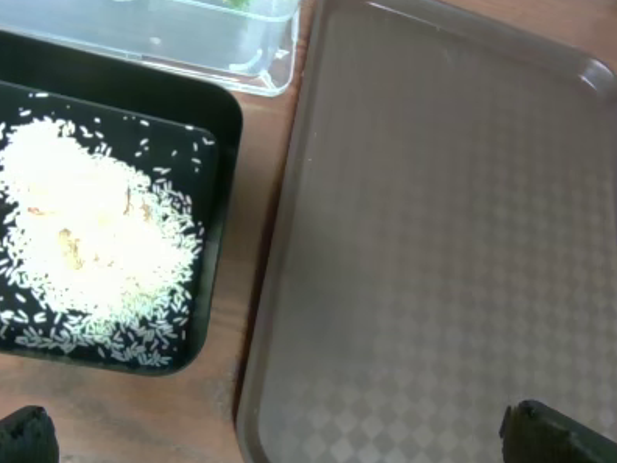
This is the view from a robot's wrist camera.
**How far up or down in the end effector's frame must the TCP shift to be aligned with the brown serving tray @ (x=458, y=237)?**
down by 85 mm

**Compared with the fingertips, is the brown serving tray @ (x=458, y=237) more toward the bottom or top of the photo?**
top

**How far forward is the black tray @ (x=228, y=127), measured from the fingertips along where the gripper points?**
~277 mm

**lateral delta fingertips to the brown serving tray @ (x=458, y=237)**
right by 136 mm

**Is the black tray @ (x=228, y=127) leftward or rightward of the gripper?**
left

